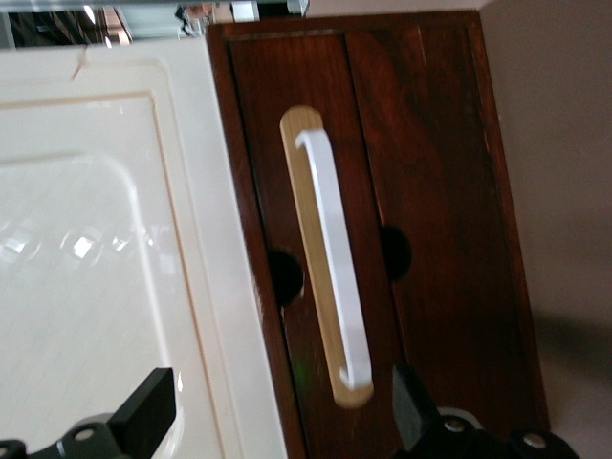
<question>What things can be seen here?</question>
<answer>Dark wooden drawers, a white handle on a pale wood strip, a cream-white panel, black gripper fingers</answer>
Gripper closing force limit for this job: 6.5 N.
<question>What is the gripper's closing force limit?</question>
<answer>6.5 N</answer>
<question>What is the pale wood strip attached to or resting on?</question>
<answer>The front of a dark wooden drawer unit</answer>
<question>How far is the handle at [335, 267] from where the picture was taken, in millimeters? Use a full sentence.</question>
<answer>The distance from the camera to the handle at [335, 267] is 219 millimetres.</answer>
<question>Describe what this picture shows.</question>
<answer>A tilted view from a gripper shows a dark brown wooden drawer unit with a white handle on a pale wood strip, next to a glossy cream-white panel.</answer>
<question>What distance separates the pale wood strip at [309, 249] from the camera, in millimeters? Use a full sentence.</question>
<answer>Seen from the camera, the pale wood strip at [309, 249] lies at a depth of 244 millimetres.</answer>
